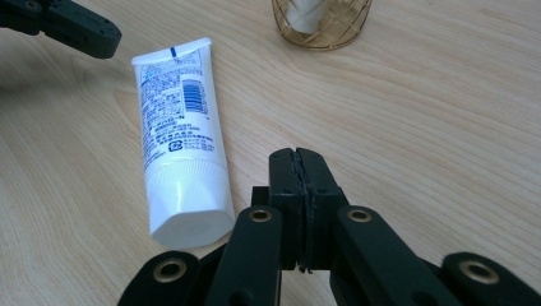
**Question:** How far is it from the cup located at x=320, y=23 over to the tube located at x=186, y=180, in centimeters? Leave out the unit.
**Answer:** 14.1

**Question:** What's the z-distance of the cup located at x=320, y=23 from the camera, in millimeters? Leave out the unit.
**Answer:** 191

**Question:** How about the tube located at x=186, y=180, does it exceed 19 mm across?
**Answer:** yes

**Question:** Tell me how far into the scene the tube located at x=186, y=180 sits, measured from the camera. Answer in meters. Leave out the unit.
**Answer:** 0.125

